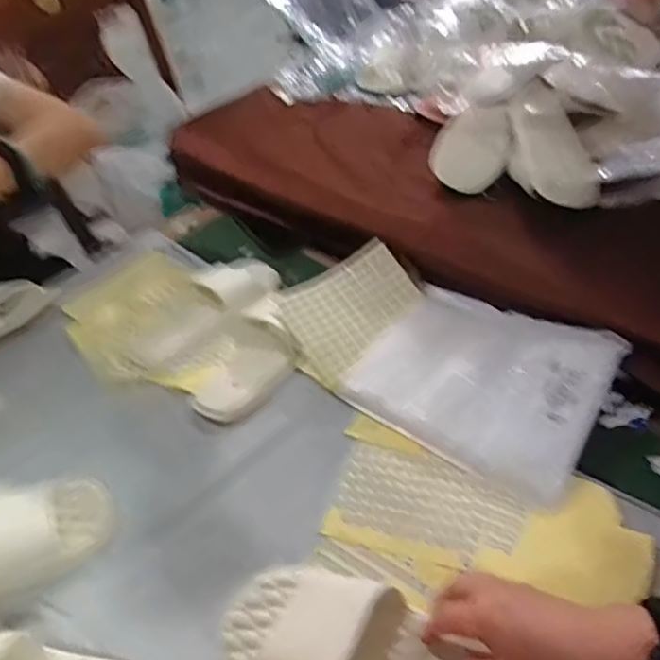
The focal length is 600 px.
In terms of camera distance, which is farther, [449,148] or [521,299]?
[449,148]

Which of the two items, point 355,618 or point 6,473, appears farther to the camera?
point 6,473

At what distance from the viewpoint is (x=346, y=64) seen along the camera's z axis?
3.617 feet

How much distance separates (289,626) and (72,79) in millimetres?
1297

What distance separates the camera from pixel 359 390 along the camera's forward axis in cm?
70.2

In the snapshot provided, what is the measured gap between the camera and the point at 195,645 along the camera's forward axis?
1.808 feet

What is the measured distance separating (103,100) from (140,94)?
0.265 ft

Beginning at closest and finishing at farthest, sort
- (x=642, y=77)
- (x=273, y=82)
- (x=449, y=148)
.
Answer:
(x=642, y=77) < (x=449, y=148) < (x=273, y=82)

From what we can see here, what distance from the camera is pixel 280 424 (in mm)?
700

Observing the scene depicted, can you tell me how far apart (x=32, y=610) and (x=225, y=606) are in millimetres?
186

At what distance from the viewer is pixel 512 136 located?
790 millimetres

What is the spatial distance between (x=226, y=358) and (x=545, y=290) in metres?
0.405

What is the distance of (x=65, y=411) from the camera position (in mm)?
762

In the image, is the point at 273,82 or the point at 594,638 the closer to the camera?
the point at 594,638

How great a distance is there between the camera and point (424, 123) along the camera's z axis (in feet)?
3.224

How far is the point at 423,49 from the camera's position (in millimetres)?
1109

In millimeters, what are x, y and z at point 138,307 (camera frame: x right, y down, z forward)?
(-269, -31, 899)

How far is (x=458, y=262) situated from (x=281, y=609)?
1.480ft

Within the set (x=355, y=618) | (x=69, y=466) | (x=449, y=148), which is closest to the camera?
(x=355, y=618)

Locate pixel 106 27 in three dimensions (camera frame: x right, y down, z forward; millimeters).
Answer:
(-476, -653, 1381)

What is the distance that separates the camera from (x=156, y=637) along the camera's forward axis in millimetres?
565

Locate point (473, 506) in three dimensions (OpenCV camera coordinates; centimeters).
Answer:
(14.4, 17.6, 58.7)

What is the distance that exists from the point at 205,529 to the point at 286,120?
2.261 ft
